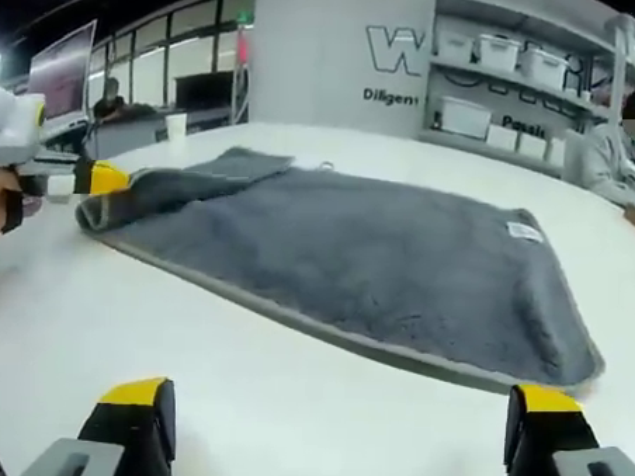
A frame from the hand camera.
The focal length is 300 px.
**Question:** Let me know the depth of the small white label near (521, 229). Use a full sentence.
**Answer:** Relative to the camera, the small white label near (521, 229) sits at a depth of 33 cm.

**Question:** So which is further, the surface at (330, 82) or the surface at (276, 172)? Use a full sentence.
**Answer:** Between the surface at (330, 82) and the surface at (276, 172), the greater distance from the camera belongs to the surface at (330, 82).

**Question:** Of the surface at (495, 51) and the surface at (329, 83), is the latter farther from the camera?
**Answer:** yes

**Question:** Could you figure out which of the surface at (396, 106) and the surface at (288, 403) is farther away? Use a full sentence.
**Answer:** Of the surface at (396, 106) and the surface at (288, 403), the camera is farther from the surface at (396, 106).

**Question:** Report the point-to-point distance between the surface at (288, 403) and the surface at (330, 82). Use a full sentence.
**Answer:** A string stretched from the surface at (288, 403) to the surface at (330, 82) would measure 286 cm.

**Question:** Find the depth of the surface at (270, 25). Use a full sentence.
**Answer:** The picture puts the surface at (270, 25) at a depth of 234 cm.

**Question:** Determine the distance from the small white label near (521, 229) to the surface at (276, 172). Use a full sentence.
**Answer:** The surface at (276, 172) lies at a distance from the small white label near (521, 229) of about 37 cm.

